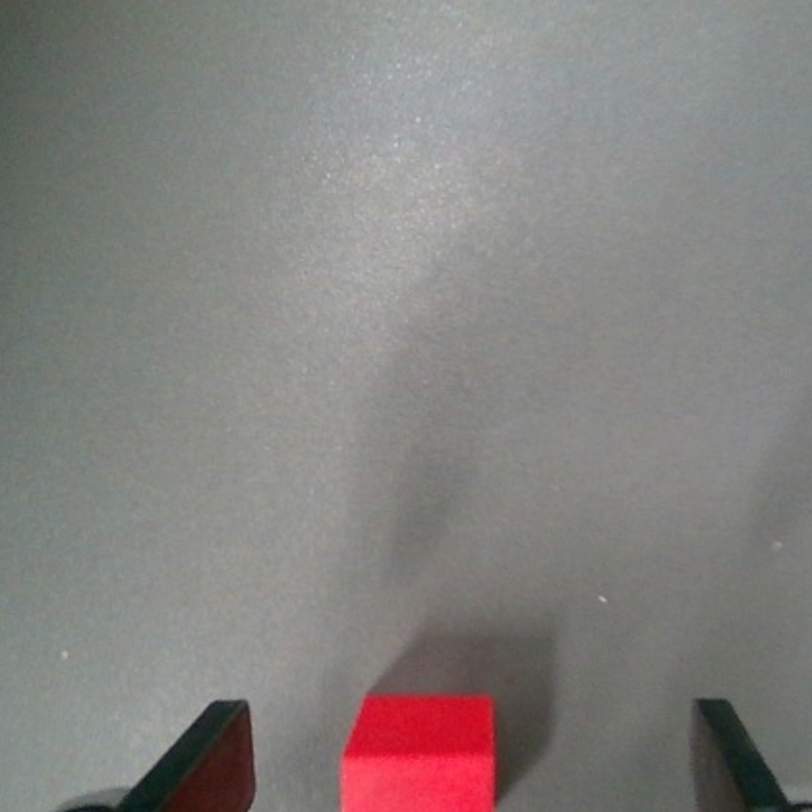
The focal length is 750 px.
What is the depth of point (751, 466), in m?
0.20
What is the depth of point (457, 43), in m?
0.19
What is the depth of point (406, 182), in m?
0.19
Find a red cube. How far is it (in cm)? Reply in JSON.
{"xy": [420, 751], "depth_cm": 16.6}
